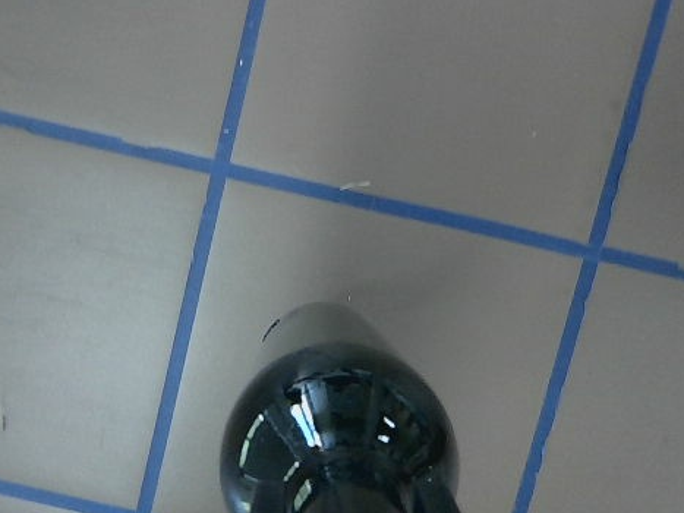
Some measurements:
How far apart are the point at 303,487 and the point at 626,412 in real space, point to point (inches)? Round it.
About 14 inches
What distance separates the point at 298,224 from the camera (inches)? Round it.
About 17 inches
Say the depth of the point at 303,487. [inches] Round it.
About 6 inches
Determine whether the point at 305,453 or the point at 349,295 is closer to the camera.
The point at 305,453
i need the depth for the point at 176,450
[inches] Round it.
About 17 inches
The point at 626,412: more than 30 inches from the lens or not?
No
